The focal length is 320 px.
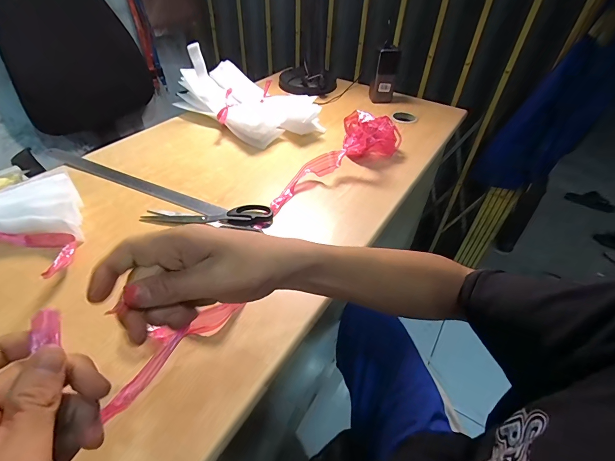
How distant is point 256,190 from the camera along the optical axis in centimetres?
59.7

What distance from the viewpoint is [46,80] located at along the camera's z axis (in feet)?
3.819

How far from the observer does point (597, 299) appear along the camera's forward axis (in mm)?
240

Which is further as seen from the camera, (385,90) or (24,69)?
(24,69)

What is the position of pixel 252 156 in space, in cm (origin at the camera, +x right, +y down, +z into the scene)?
(-11.3, -15.2, 66.8)

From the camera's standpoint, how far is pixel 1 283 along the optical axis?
419 mm

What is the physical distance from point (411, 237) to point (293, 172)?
3.057 ft

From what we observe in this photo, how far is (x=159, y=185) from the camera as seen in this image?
58.0 centimetres

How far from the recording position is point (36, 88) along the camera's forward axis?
1146mm

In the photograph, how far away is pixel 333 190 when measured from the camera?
1.923 feet

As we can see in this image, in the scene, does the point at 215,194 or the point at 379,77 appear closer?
the point at 215,194

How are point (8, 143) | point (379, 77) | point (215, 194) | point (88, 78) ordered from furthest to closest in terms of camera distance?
point (88, 78), point (8, 143), point (379, 77), point (215, 194)

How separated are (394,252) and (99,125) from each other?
4.734ft

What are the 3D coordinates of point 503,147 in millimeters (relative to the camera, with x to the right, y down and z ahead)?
(570, -240, 939)

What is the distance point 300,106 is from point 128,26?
0.947 meters

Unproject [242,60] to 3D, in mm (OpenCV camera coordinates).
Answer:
(-278, -722, 1375)

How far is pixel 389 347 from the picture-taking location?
0.609 meters

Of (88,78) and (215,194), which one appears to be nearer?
(215,194)

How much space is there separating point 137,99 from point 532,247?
6.576 ft

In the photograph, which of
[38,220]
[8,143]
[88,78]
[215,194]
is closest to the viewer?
[38,220]

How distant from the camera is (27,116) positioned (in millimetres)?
1129

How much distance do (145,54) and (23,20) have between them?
0.363 meters

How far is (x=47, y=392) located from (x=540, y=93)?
3.482ft
